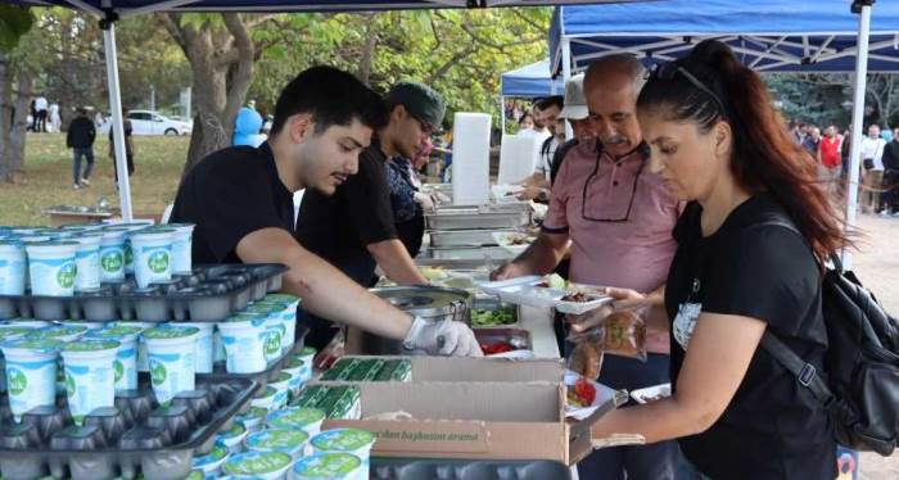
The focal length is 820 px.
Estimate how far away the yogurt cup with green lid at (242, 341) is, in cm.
148.0
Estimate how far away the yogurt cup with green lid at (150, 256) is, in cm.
166.4
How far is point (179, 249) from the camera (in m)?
1.76
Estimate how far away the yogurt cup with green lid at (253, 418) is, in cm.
141.5
